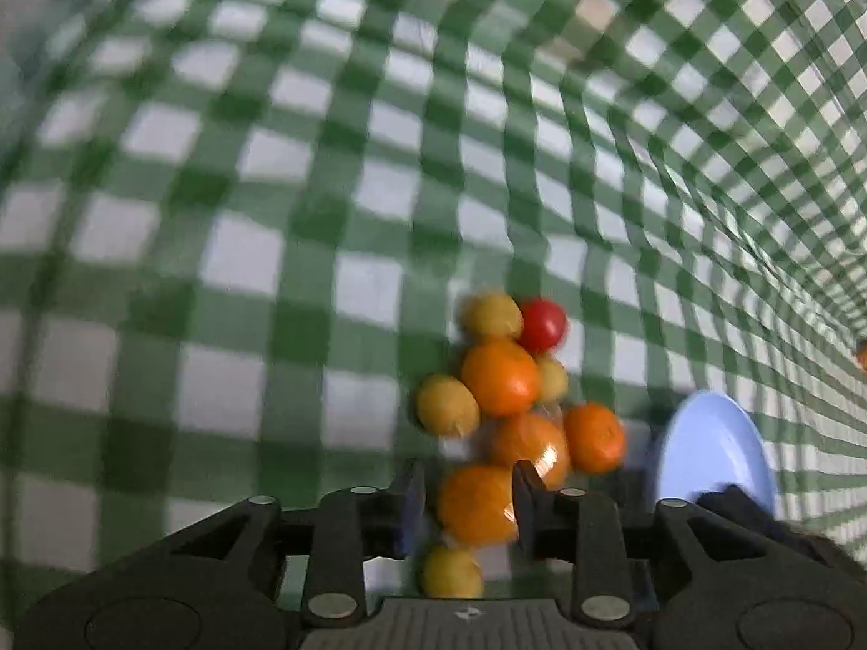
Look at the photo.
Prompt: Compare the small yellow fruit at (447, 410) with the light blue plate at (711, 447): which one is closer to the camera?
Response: It's the small yellow fruit.

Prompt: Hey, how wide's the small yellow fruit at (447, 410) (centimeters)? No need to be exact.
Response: Probably around 3 cm.

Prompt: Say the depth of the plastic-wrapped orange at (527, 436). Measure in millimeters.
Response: Its depth is about 206 mm.

